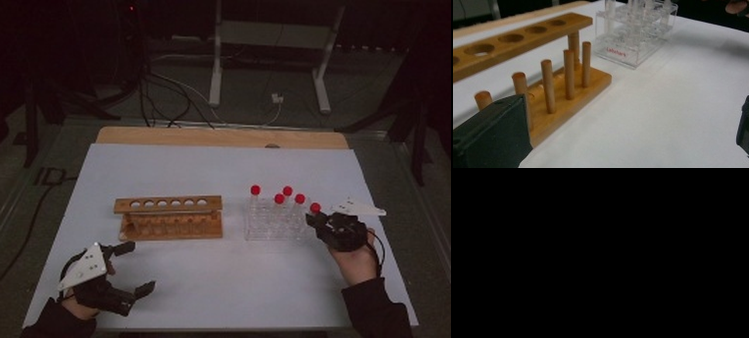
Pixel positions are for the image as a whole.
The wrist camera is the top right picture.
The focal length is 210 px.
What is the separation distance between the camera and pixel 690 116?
0.25 m

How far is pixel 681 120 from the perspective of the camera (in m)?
0.24

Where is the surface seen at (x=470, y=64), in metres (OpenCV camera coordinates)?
(-0.095, -0.014, 0.160)

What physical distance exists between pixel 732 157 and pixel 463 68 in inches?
9.64

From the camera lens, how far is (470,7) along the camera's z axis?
1646mm

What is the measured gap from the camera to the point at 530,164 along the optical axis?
189 mm

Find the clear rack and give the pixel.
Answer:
[632, 40]

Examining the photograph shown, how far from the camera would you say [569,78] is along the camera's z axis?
227 millimetres

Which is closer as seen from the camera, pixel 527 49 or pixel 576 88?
pixel 527 49

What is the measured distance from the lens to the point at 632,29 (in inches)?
12.51

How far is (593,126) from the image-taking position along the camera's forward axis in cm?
23.1

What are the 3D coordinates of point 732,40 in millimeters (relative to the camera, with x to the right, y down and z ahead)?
(294, -96, 461)

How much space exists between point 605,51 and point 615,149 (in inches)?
7.69

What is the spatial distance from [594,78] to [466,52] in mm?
145

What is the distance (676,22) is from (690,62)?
239mm

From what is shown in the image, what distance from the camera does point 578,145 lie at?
0.682 feet

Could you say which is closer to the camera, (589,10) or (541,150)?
(541,150)

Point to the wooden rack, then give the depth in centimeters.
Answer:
(504, 40), 20.7 centimeters
